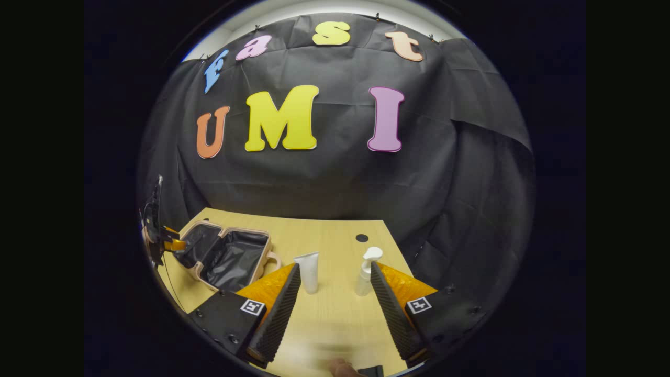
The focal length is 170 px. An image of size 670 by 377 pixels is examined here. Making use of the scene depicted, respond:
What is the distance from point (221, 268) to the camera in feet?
1.399

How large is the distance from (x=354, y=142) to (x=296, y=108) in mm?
292

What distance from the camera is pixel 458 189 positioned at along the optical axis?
2.420 ft

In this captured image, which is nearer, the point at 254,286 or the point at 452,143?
the point at 254,286

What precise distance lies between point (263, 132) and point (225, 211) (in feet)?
1.770

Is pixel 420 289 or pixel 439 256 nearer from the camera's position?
pixel 420 289

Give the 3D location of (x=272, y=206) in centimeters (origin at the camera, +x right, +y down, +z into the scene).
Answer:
(-29.9, 0.8, 81.3)

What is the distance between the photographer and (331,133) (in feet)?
2.119

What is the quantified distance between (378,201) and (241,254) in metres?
0.643

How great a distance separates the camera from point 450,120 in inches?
24.39

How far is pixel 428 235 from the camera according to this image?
0.936m

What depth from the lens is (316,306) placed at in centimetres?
39.3

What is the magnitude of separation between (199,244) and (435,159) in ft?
3.610

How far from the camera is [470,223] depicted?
2.185 feet

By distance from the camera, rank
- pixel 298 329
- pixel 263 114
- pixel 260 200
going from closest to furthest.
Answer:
pixel 298 329 < pixel 263 114 < pixel 260 200

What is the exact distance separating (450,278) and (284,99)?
1331 millimetres

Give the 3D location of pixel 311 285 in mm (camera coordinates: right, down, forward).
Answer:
(-58, 240, 404)

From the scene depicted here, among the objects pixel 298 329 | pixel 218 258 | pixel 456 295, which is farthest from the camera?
pixel 218 258

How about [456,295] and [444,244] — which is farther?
[444,244]

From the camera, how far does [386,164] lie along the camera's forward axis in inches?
28.21

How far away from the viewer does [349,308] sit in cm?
38.7

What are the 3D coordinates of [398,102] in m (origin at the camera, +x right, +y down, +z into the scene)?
(0.274, -0.486, 0.572)

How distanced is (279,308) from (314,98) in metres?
0.746
